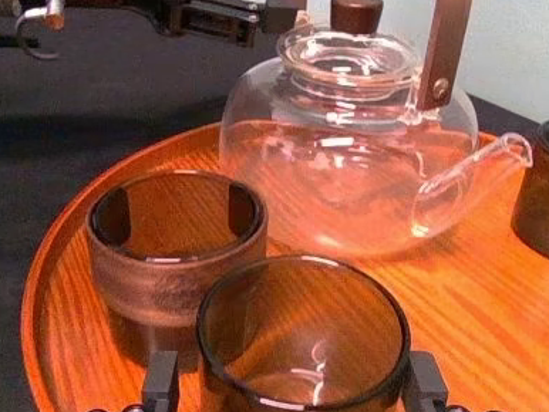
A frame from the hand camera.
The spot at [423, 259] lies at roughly 11.8in from the camera.
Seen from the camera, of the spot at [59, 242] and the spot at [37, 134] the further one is the spot at [37, 134].
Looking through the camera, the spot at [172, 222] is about 10.3in away.
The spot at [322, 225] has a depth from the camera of 10.9in.
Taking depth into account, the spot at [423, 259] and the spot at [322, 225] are 2.5in apart.
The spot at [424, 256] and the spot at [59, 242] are 7.6in apart.
